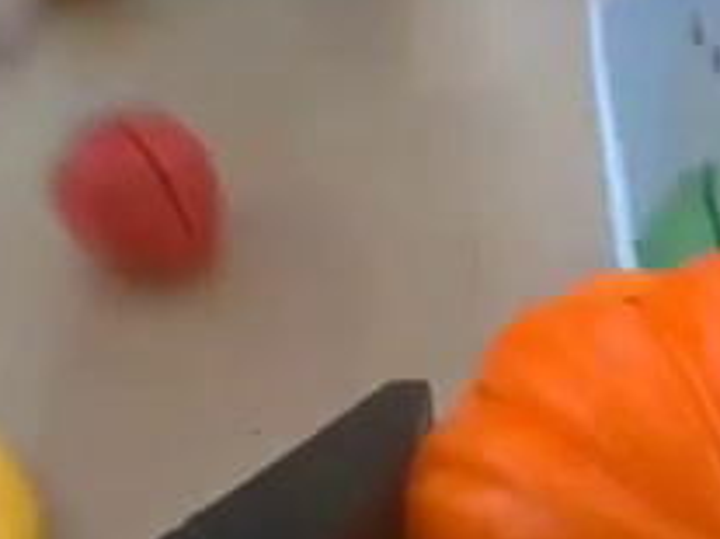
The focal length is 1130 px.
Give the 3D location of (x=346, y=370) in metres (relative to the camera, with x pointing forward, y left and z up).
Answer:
(0.313, 0.002, -0.027)

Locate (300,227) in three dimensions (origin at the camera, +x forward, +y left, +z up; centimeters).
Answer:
(35.9, 1.6, 1.3)

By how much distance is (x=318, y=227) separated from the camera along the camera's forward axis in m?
0.358

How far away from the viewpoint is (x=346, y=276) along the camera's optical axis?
1.116ft

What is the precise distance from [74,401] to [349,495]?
0.811 feet

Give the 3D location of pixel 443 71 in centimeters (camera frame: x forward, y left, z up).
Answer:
(41.4, -3.2, 7.2)

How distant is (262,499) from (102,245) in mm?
264

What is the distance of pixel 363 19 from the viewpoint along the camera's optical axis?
0.448m

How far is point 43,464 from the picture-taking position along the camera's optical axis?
0.304m

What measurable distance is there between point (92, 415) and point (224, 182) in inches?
3.86

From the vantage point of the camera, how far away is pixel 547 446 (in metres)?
0.086

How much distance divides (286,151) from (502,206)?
0.259 ft

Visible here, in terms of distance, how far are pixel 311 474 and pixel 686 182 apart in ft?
0.743

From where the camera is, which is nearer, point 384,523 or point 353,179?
point 384,523

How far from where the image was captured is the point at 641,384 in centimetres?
8.4

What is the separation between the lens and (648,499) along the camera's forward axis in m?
0.080

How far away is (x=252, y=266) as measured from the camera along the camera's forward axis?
350mm

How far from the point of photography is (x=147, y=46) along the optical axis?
17.82 inches
